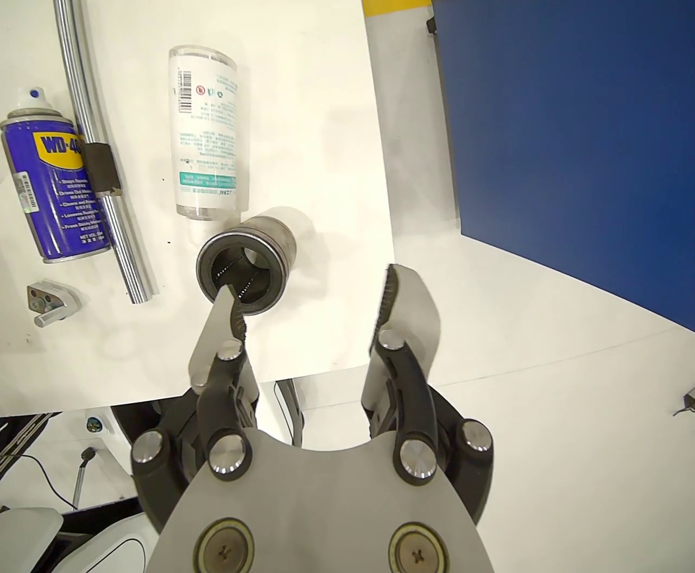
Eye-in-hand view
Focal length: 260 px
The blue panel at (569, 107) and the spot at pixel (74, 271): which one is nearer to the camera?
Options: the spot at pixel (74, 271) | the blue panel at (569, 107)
the spot at pixel (74, 271)
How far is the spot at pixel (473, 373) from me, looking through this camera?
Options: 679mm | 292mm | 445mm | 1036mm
1036mm
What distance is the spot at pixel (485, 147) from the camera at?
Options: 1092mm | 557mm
557mm
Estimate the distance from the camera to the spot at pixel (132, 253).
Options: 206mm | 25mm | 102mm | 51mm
206mm
